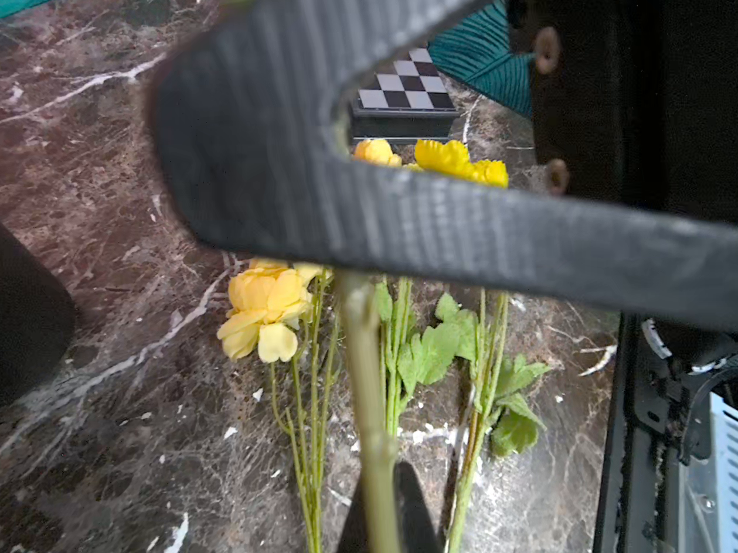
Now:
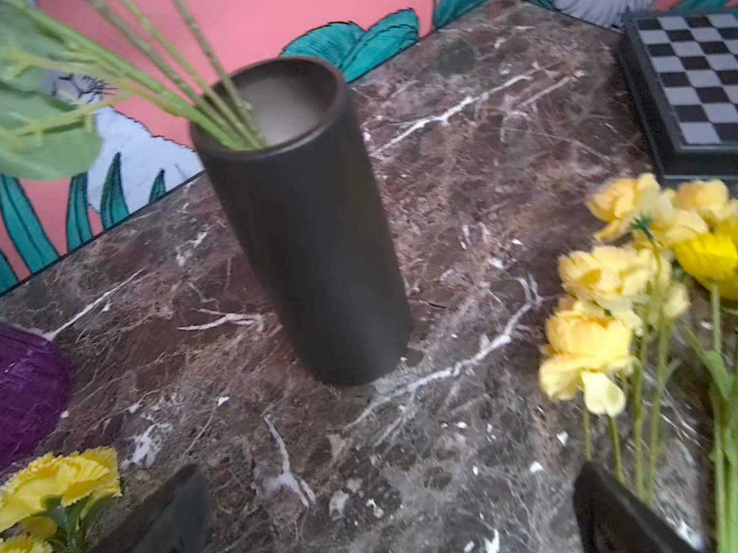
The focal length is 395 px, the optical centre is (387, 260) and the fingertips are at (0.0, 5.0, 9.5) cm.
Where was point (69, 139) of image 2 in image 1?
out of view
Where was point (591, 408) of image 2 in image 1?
[267, 359]
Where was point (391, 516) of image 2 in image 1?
[48, 552]
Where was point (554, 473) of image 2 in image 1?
[249, 431]
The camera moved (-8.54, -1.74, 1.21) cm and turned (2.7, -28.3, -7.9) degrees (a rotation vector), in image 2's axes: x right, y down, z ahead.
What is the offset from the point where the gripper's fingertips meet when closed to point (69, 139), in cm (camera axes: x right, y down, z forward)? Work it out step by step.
Same point in image 1: out of view, so can't triangulate
Depth by eye ≈ 12.8 cm
Right of the camera ≈ -10.3 cm
Down from the camera ≈ -3.7 cm
From the fingertips = (right, down, depth) - fingertips = (-10.3, -3.7, 12.8) - (0.0, 5.0, 9.5) = (-10.3, -8.7, 3.3) cm
Between the fingers? no
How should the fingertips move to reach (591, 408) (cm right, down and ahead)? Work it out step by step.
Same point in image 1: (267, 359)
Lens distortion: small
With the camera's turn undone = (267, 359) rotated by (-2.7, 28.3, 7.9) degrees = (452, 372)
Disparity in x = 452 - 591 = -139 px
Pixels from centre = 452 - 387 = 65 px
Depth = (focal length × move right - pixels from centre × move ahead) / disparity = (395 × (-8.54) - 65 × 1.21) / (-139) = (-3373.3 - 78.65) / (-139) = -3451.95 / (-139) = 24.8 cm
Right of the camera ≈ 12.9 cm
Down from the camera ≈ 8.7 cm
From the fingertips = (right, down, depth) - fingertips = (12.9, 8.7, 24.8) - (0.0, 5.0, 9.5) = (12.9, 3.7, 15.3) cm
Between the fingers? no
